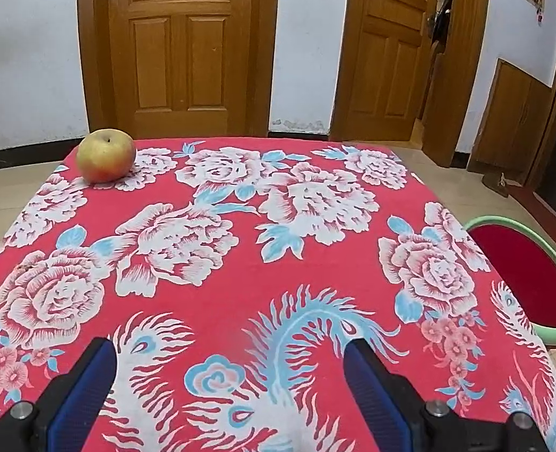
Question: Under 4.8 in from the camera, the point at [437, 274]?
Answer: no

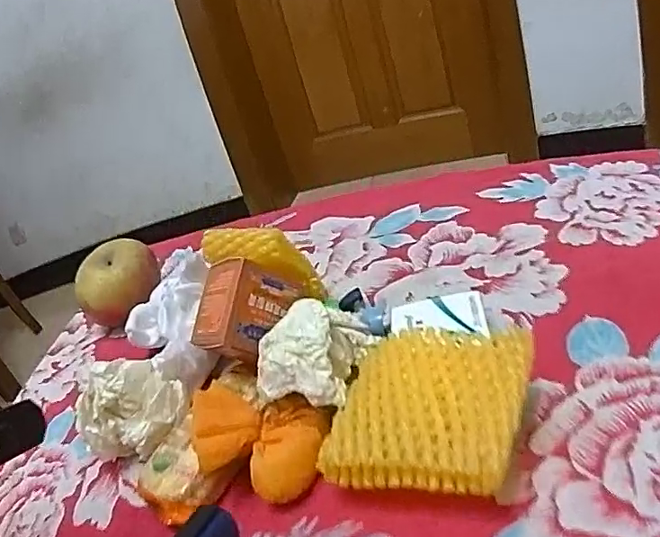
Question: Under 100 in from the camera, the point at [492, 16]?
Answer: yes

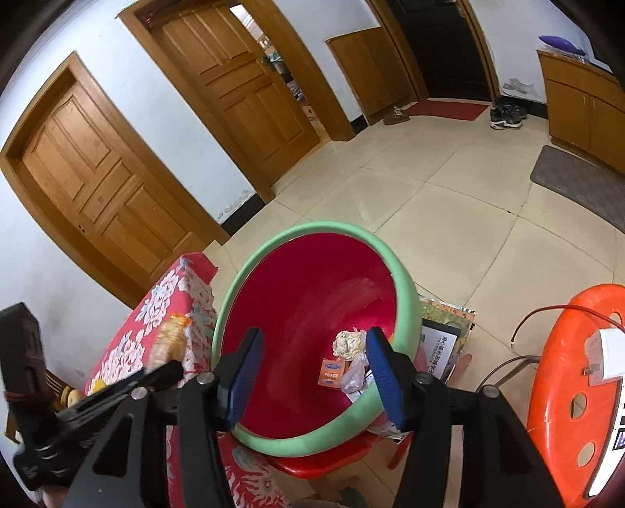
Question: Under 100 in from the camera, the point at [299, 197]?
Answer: yes

